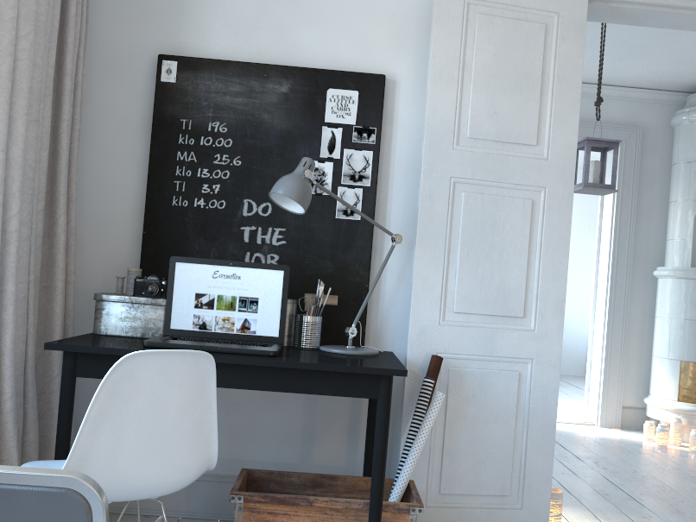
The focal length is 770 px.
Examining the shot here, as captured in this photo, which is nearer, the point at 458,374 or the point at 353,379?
the point at 353,379

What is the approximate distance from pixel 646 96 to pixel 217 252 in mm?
4526

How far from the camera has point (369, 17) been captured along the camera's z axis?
129 inches

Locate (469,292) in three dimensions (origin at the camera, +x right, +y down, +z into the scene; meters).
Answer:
(0.50, 0.13, 3.12)

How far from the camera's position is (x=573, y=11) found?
3211mm

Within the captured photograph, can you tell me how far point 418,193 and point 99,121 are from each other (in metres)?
1.37

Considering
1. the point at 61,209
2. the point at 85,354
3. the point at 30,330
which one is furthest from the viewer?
the point at 61,209

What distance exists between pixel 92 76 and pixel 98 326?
110 centimetres

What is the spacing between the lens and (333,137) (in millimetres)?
3206

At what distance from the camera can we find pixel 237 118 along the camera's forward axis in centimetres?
320

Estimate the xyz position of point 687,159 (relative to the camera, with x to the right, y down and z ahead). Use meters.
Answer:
(2.66, -0.80, 5.94)

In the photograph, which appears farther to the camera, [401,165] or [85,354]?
[401,165]

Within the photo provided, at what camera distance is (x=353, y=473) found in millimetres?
3229

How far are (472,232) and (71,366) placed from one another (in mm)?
1605

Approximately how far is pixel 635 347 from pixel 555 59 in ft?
12.5

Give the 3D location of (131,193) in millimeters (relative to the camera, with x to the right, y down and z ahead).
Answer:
(-907, -282, 3243)

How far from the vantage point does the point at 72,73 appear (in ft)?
9.73

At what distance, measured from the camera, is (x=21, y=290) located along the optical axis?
2664 millimetres

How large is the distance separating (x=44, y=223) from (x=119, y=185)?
405mm

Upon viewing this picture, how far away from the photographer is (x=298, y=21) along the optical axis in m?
3.27

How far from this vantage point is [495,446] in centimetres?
313

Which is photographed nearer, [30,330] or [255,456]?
[30,330]

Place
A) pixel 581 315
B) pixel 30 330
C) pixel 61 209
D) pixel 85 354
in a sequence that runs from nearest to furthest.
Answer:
pixel 85 354, pixel 30 330, pixel 61 209, pixel 581 315
